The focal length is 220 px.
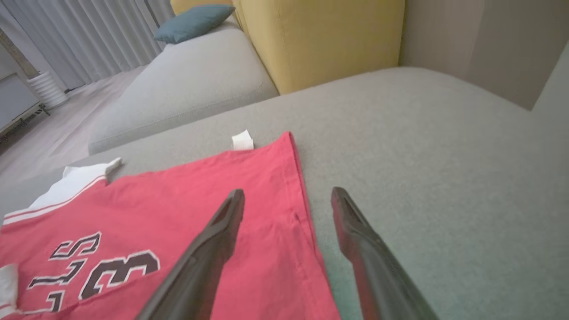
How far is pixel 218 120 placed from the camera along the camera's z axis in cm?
39.3

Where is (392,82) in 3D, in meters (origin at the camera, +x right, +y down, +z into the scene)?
(0.188, -0.167, 0.377)

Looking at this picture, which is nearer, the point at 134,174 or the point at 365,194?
the point at 365,194

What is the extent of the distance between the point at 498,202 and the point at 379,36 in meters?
0.47

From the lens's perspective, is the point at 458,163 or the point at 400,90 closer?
the point at 458,163

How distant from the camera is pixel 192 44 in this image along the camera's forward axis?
1128 mm

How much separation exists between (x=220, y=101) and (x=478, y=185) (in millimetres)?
558

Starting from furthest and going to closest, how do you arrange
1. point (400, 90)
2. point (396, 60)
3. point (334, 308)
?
point (396, 60) > point (400, 90) > point (334, 308)

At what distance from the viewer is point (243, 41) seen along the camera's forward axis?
104.9 centimetres

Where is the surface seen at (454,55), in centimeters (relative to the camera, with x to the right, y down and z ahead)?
(33.7, -24.3, 42.2)

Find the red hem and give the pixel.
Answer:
(284,230)

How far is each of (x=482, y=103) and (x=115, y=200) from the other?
49.1cm

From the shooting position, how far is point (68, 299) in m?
0.19

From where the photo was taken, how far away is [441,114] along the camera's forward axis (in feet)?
0.91

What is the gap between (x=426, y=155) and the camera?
0.23 metres

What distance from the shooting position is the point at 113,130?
578mm

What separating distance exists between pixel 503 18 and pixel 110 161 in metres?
0.72

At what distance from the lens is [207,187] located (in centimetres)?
24.8
